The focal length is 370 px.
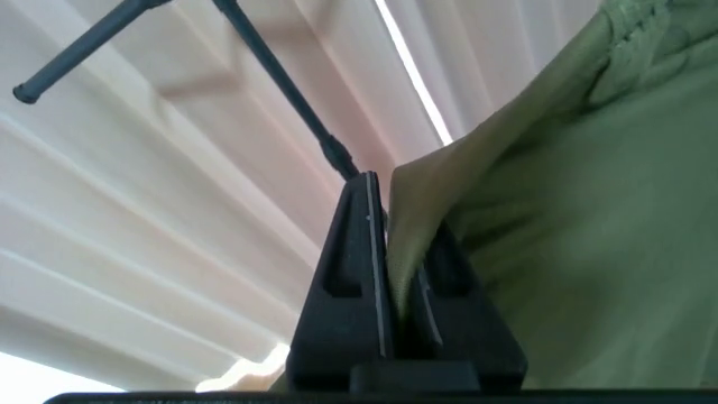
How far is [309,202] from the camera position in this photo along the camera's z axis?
87.0 centimetres

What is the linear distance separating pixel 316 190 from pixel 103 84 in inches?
17.72

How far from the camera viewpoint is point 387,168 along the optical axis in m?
0.854

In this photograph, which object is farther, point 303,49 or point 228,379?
point 228,379

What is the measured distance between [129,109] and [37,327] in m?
0.781

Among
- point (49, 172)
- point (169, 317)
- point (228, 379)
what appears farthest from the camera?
point (228, 379)

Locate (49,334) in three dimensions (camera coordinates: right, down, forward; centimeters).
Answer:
(-86.1, 38.1, 103.4)

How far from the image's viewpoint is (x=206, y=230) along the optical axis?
881 millimetres

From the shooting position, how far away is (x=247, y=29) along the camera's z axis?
1.373 ft

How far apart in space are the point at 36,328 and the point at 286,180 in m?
0.852

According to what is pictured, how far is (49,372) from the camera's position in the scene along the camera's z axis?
1027 mm

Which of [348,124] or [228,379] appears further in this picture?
[228,379]

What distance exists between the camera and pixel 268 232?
3.054ft

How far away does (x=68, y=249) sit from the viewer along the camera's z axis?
2.831ft

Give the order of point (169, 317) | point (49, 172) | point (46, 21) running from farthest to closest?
point (169, 317) → point (49, 172) → point (46, 21)

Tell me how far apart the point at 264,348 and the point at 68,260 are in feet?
2.323

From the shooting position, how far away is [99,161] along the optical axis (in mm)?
708

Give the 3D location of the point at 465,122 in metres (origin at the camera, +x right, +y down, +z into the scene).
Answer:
(0.216, -0.152, 0.718)

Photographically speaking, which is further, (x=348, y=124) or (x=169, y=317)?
(x=169, y=317)

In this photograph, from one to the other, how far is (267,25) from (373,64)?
0.186 m

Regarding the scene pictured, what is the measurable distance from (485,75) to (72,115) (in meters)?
0.749

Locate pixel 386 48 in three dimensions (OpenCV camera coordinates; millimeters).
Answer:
(54, -253, 612)

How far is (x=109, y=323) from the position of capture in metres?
1.093
